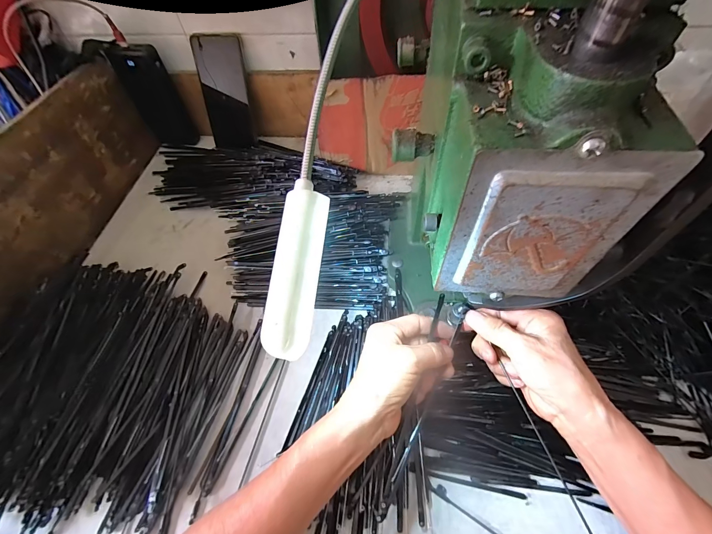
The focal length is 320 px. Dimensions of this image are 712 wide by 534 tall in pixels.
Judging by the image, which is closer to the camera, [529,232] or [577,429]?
[529,232]

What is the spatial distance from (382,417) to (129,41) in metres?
0.594

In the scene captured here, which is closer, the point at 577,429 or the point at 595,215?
the point at 595,215

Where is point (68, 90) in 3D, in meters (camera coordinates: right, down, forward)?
(-0.379, -0.232, 0.428)

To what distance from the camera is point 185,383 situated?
1.113ft

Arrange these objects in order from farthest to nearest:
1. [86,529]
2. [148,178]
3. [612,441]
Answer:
1. [148,178]
2. [86,529]
3. [612,441]

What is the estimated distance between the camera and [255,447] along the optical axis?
31.2 cm

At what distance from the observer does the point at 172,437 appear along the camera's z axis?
31.0 centimetres

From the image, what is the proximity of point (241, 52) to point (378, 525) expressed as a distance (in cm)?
61.3

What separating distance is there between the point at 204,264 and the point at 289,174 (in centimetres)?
18.2

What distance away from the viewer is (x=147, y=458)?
30.1cm

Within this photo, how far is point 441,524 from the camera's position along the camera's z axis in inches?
10.81

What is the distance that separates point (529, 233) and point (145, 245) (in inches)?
18.93

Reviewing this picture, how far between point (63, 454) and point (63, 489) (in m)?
0.031

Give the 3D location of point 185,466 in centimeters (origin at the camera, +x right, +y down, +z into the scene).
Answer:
(-15.7, 18.5, 30.0)

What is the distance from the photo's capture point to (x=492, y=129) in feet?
0.471

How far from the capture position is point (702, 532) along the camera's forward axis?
20.4cm

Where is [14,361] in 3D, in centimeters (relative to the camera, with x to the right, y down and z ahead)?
(-34.4, 9.6, 32.7)

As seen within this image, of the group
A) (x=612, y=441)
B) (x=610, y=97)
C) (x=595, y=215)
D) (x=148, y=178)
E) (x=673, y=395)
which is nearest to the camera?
(x=610, y=97)

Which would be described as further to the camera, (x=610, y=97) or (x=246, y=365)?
(x=246, y=365)

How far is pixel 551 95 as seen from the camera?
13.1 cm

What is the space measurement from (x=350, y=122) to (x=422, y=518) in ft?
1.514

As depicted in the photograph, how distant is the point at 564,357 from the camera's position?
0.247 meters
